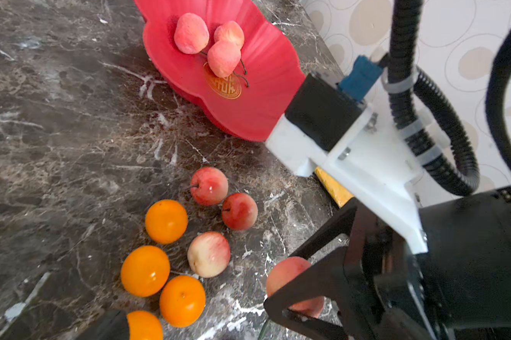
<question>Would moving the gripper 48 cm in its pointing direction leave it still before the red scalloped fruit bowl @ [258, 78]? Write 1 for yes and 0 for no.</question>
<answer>0</answer>
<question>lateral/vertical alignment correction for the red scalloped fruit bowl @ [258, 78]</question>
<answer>0.9 cm to the right, 3.4 cm up</answer>
